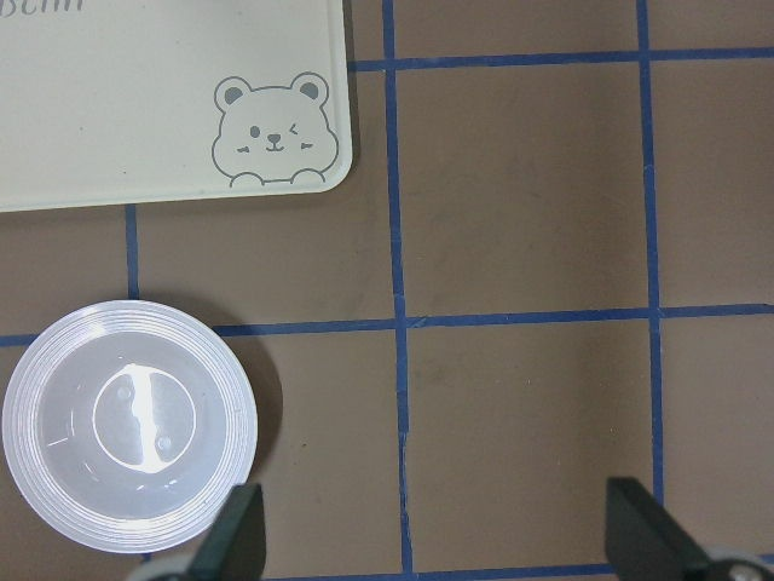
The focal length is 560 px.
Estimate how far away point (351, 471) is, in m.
0.525
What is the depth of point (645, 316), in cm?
52.7
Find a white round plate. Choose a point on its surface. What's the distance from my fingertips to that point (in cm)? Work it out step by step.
Where the fingertips would meet: at (432, 497), depth ≈ 16.0 cm
White round plate: at (130, 420), depth ≈ 51.6 cm
Ahead = object depth - fingertip depth = 51.6 - 16.0 = 35.6 cm
Right of the fingertips ≈ -25.5 cm
Down from the fingertips ≈ 6.4 cm
Distance = √(ahead² + right² + down²) = √(35.6² + (-25.5)² + 6.4²) = 44.3 cm
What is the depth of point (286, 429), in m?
0.524
